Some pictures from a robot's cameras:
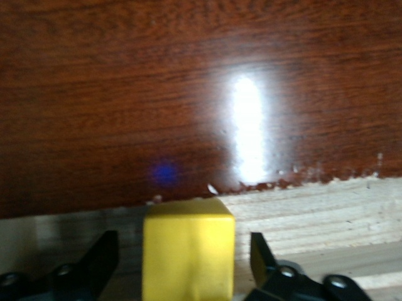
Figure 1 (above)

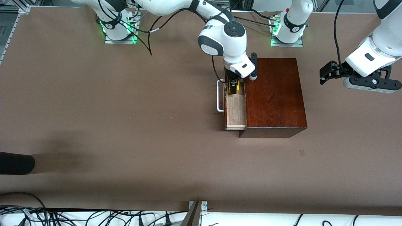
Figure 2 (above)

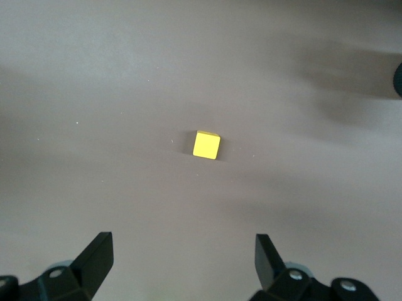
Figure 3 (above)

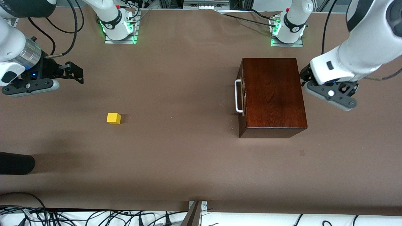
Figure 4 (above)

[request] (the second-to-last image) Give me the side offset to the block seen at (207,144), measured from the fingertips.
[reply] right 2.3 cm
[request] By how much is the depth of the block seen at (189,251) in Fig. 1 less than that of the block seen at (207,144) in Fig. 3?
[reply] 38.0 cm
